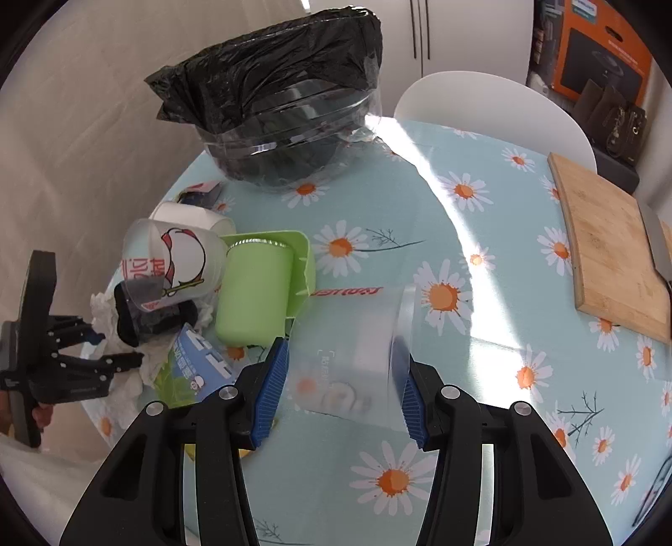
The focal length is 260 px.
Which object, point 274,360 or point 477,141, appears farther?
point 477,141

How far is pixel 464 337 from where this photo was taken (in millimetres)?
185

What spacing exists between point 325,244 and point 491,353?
180 millimetres

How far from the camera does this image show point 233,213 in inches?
11.64

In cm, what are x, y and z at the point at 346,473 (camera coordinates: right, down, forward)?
(0.9, 14.4, 15.3)

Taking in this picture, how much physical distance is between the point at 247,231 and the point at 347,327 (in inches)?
8.35

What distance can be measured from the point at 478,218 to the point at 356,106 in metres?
0.17

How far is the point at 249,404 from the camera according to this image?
72 millimetres

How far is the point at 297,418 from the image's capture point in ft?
0.59

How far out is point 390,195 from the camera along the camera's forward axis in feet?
0.87

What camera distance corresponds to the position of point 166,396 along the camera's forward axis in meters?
0.17

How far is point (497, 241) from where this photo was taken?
0.22m

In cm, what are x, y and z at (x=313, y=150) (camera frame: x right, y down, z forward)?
(-2.2, -13.2, 24.1)

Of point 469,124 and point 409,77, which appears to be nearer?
point 469,124

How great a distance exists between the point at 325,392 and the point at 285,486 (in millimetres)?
132

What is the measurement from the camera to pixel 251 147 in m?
0.22

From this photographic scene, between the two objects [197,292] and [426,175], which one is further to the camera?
[426,175]
